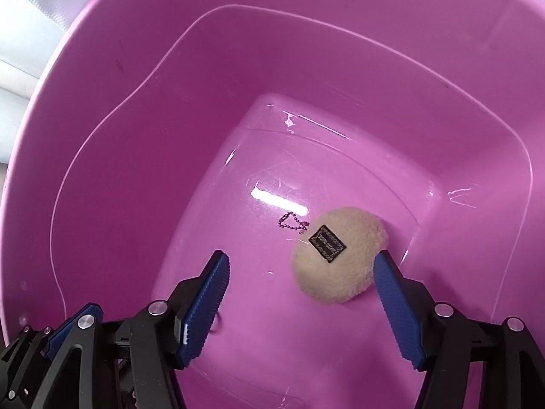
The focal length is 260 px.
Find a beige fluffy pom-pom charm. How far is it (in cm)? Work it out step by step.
Location: (332, 261)
Edges: (319, 301), (354, 207)
Span in the image = sqrt((354 - 319)^2 + (301 - 207)^2) = 100 px
Real span ≈ 7.3 cm
Distance = focal length * real span / span in the image = 260 * 7.3 / 100 = 19.0 cm
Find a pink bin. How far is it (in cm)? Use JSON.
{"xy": [265, 63], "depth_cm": 18.7}
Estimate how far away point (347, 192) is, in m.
0.230
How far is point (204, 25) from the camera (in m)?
0.140
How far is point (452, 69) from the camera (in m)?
0.098
